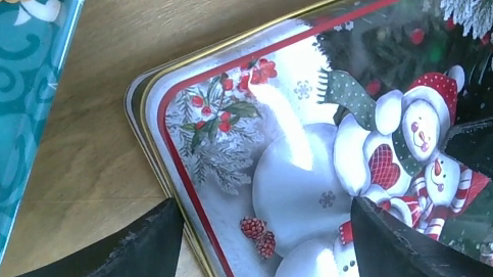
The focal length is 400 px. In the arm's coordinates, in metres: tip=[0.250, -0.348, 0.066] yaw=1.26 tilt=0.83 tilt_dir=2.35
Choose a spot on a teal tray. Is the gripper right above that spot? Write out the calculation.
Teal tray: pixel (4, 50)
Where the gripper would land: (266, 201)
Gap right in the image ≈ -0.083 m
Gap up in the image ≈ 0.056 m
Image right, in the arm's axes = (cos(yaw), sin(yaw)) = (cos(1.26), sin(1.26)) = (0.306, 0.952)
Image up, in the arm's axes = (-sin(yaw), cos(yaw)) = (-0.952, 0.306)
Move = gap right * image right + gap up * image up = -0.083 * (0.306, 0.952) + 0.056 * (-0.952, 0.306) = (-0.079, -0.062) m
Goal = tip + move = (0.250, -0.348) + (-0.079, -0.062) = (0.171, -0.410) m
Length of the move = sqrt((-0.079)^2 + (-0.062)^2) = 0.100 m
Lined up (within 0.02 m)? 0.100 >= 0.02, so no
